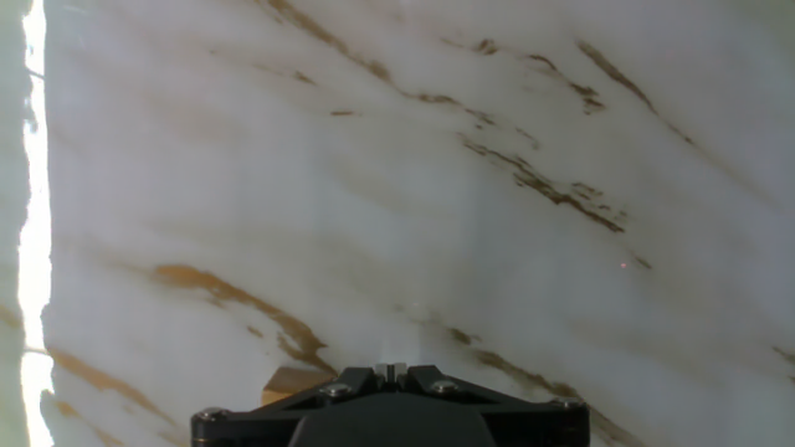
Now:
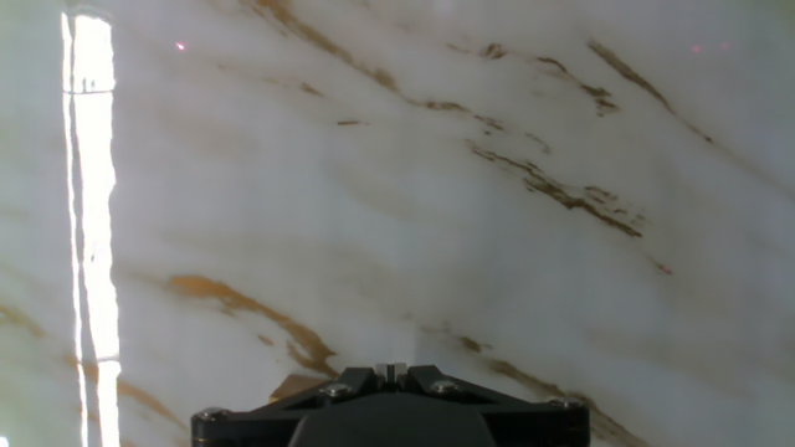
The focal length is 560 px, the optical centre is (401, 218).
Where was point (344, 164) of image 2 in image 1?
[337, 155]
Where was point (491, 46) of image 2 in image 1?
[484, 42]
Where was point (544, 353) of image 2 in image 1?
[530, 342]
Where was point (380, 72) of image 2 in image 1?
[375, 64]
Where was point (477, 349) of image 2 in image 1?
[467, 341]
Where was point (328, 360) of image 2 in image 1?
[319, 352]
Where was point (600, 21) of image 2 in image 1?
[590, 22]
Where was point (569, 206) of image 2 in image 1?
[556, 202]
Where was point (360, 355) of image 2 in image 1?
[353, 348]
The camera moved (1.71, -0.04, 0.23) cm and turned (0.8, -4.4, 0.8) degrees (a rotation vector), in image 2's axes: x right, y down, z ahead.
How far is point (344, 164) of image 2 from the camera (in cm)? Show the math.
In image 1: (337, 155)
Lens distortion: small
With the camera's turn undone = (337, 155) rotated by (-0.8, 4.4, -0.8) degrees = (380, 164)
Disparity in x = 380 − 344 = 36 px
Pixels from centre = 380 − 401 = -21 px
Depth = (focal length × move right − pixels from centre × move ahead) ÷ disparity = (560 × 1.71 − (-21) × 0.23) ÷ 36 = (957.6 − (-4.83)) ÷ 36 = 962.43 ÷ 36 = 26.7 cm
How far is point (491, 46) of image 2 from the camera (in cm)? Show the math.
In image 1: (484, 42)
Lens distortion: small
With the camera's turn undone = (484, 42) rotated by (-0.8, 4.4, -0.8) degrees = (526, 47)
Disparity in x = 526 − 491 = 35 px
Pixels from centre = 526 − 401 = 125 px
Depth = (focal length × move right − pixels from centre × move ahead) ÷ disparity = (560 × 1.71 − 125 × 0.23) ÷ 35 = (957.6 − 28.75) ÷ 35 = 928.85 ÷ 35 = 26.5 cm
